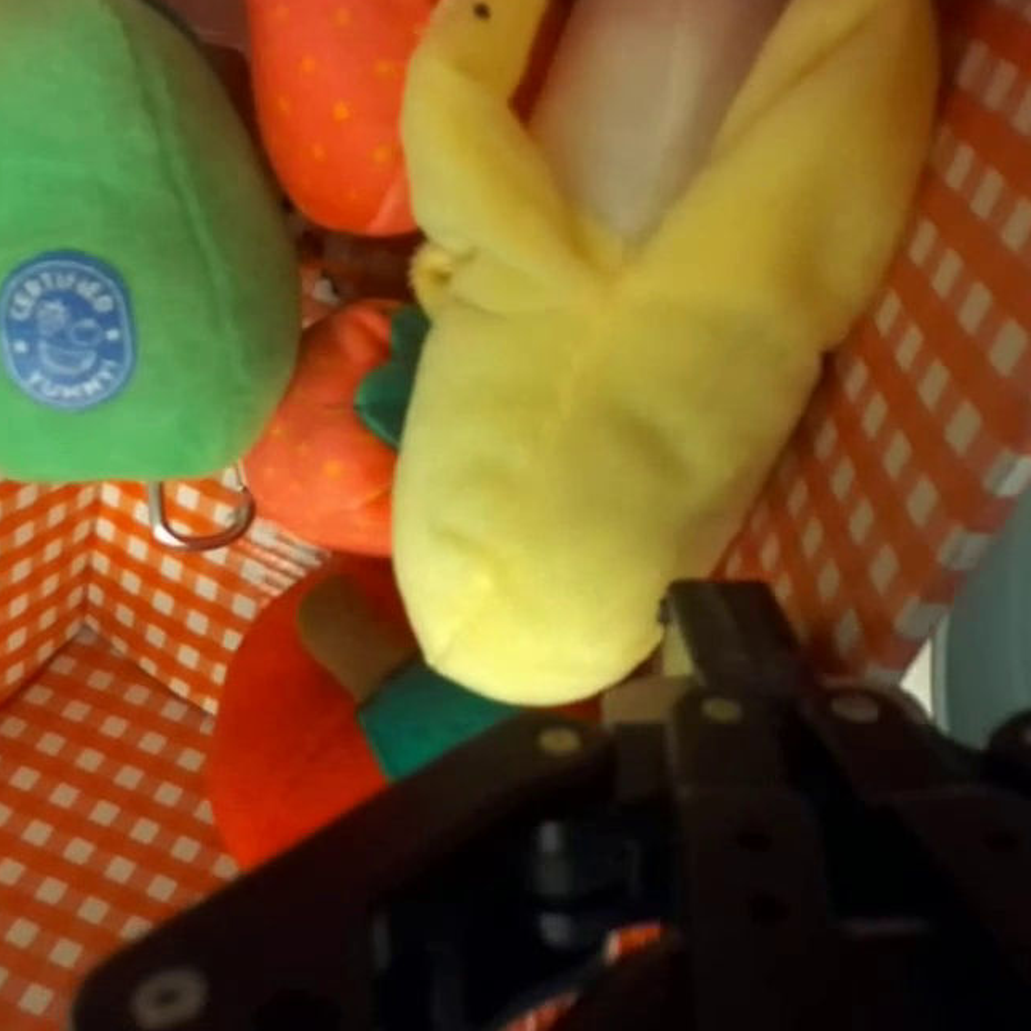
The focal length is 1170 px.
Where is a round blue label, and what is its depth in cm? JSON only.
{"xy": [64, 301], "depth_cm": 18.6}
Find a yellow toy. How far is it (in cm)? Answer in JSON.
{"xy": [617, 376], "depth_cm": 17.5}
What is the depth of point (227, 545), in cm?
30.2
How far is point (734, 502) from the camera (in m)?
0.18
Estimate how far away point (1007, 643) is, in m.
0.25
